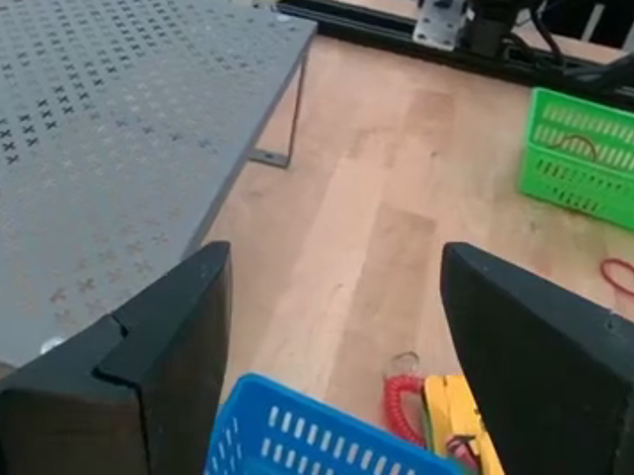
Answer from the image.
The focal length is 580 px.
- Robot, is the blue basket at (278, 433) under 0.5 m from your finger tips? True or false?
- True.
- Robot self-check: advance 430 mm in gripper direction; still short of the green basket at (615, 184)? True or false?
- False.
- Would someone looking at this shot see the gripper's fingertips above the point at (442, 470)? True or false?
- True.
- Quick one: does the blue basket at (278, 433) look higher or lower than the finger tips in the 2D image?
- The blue basket at (278, 433) is lower in the 2D image.
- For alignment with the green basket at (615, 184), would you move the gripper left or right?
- Going by the photo, right.
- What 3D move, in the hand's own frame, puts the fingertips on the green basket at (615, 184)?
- You'd move 0.259 m to the right, 0.123 m down and 0.340 m forward.
